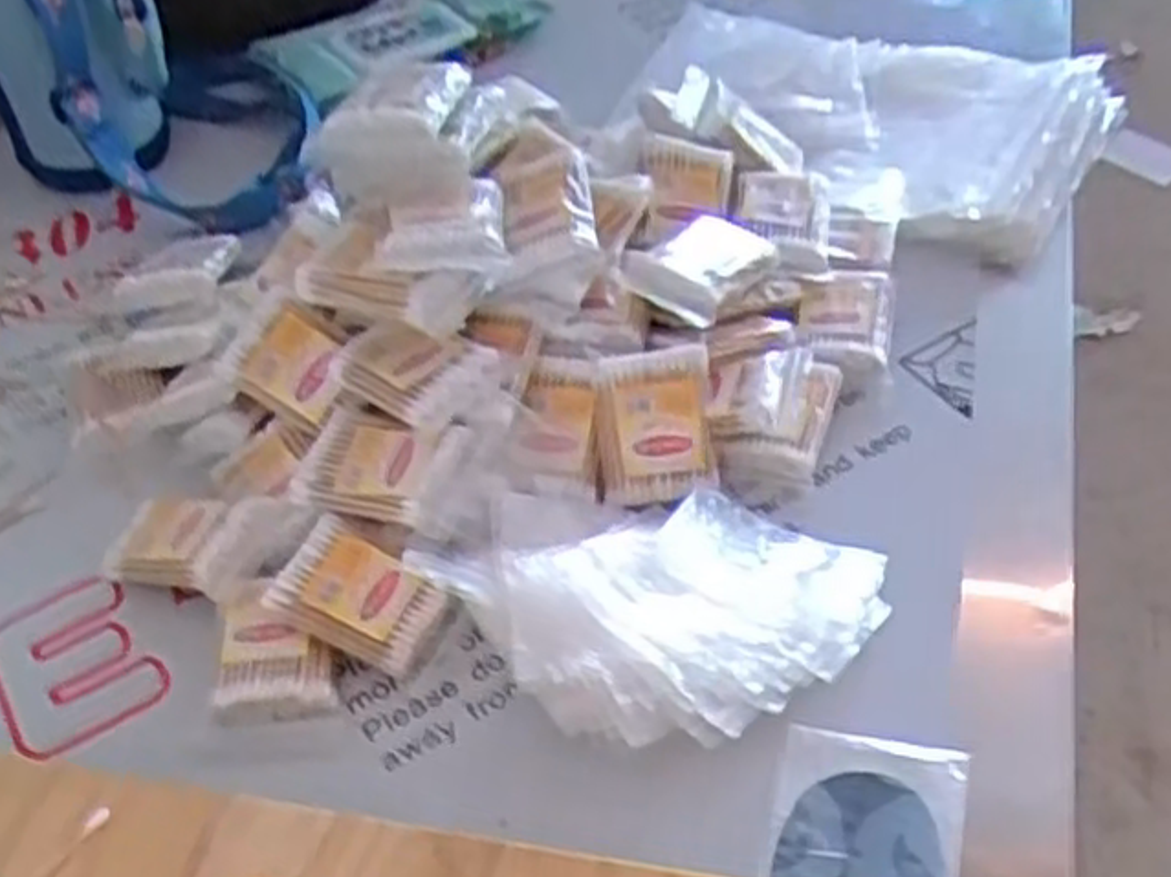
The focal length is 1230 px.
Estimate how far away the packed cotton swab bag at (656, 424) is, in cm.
61.6
